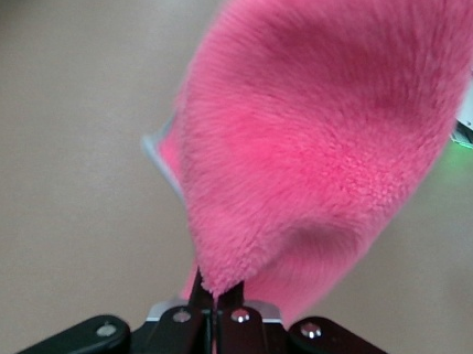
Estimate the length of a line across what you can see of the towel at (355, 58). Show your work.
Physical size ≈ 8.6 cm
Opposite edges: (227, 0), (459, 105)
Size in pixels = sqrt((459 - 227)^2 + (105 - 0)^2) = 255 px
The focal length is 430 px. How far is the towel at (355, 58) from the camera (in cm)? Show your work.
Distance = focal length * physical size / size in pixels = 430 * 8.6 / 255 = 14.5 cm
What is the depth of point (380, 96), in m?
0.15
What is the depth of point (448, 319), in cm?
50.5
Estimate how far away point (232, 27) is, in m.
0.14
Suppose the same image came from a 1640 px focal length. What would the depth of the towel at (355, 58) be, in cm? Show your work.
Distance = focal length * physical size / size in pixels = 1640 * 8.6 / 255 = 55.3 cm
